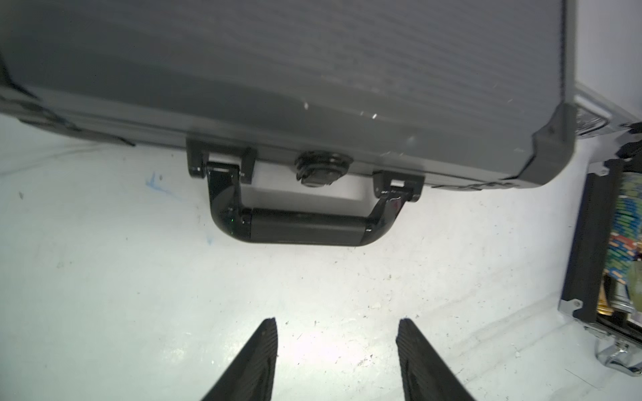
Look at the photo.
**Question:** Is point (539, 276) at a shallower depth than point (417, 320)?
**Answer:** no

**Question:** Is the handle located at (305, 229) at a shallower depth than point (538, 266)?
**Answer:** yes

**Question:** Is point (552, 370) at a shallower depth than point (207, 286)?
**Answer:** no

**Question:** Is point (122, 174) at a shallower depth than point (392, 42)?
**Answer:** no

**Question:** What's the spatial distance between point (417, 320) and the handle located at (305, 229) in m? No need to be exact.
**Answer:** ~0.15 metres

